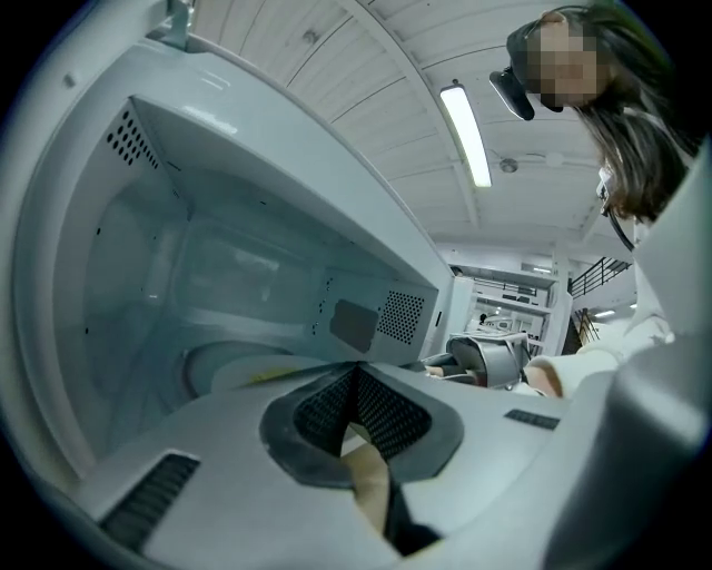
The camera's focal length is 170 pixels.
the point at column 415, row 330 depth - 8.9 in
which farther the point at column 463, row 231 or the point at column 319, row 376 - the point at column 463, row 231
the point at column 508, row 322 distance from lens - 79.1 in
shallower of the point at column 426, row 390 and the point at column 346, row 347 - the point at column 426, row 390
range the point at column 463, row 231 to the point at column 346, row 347 - 164.9 in
